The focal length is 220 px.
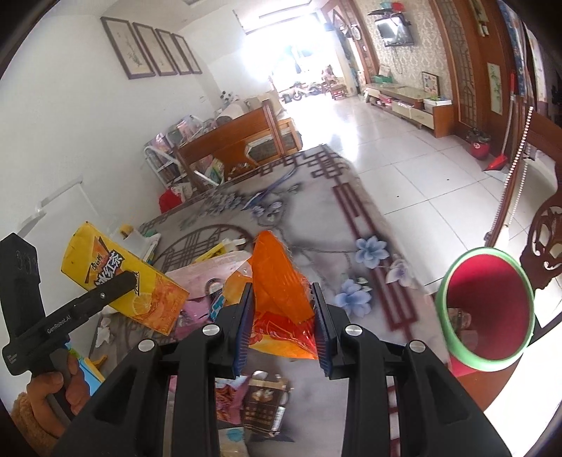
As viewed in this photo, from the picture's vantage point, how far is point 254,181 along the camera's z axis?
0.675m

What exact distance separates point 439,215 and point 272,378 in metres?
1.433

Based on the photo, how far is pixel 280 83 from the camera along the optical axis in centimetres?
417.7

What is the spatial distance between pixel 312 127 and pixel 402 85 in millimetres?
1643

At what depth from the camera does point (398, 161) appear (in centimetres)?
170.5

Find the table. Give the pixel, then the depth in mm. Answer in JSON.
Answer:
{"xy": [351, 211], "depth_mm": 417}

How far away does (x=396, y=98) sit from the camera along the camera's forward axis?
2211mm

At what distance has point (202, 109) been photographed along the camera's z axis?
2067 millimetres

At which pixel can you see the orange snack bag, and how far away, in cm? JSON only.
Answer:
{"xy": [278, 292], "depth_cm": 9.9}

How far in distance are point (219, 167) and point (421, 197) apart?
1.464 metres

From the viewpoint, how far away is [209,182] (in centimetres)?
117.2

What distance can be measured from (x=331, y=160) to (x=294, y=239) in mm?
301

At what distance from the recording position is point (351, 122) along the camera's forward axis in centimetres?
272.3

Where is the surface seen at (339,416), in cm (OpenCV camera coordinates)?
(7.0, 21.4, 18.5)

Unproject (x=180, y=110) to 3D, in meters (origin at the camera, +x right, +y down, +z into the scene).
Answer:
(-0.916, -1.146, 1.553)

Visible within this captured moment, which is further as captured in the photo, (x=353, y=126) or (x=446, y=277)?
(x=353, y=126)

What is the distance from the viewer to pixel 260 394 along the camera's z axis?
8.68 inches

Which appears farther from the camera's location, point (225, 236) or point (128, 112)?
point (128, 112)

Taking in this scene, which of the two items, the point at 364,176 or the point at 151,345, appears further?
the point at 364,176

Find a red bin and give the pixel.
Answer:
(488,309)
